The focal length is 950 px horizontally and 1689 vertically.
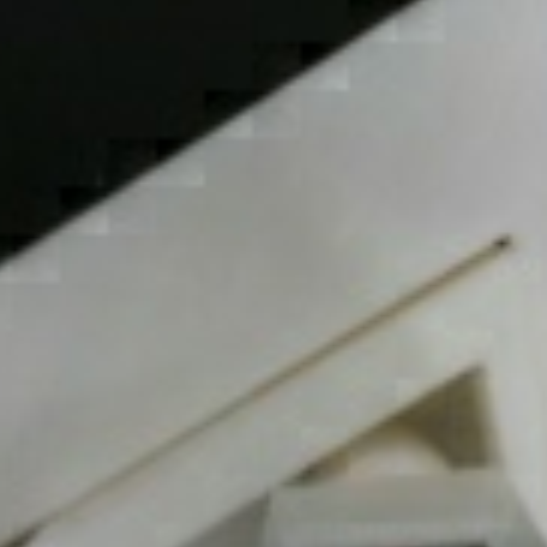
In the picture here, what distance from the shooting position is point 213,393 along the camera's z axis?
125 millimetres

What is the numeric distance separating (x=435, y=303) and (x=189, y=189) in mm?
33

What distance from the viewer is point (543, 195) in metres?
0.117

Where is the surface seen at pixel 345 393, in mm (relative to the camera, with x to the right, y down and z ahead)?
(9, 9, 122)

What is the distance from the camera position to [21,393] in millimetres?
129

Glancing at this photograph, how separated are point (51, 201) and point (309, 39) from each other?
45 millimetres

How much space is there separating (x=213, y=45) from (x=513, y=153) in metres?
0.054

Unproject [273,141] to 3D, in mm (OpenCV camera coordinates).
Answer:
(0, -9, 122)

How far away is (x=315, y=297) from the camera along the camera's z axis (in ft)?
0.400

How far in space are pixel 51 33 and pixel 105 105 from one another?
1.1cm

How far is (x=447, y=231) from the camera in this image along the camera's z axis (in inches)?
4.68

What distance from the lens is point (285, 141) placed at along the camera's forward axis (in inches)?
4.78

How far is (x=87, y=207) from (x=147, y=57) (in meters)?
0.017

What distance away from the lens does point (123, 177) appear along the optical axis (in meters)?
0.156

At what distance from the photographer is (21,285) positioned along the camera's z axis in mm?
128

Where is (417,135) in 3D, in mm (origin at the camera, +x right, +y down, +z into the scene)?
(18, -10, 119)

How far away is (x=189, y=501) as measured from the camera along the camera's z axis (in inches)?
4.96
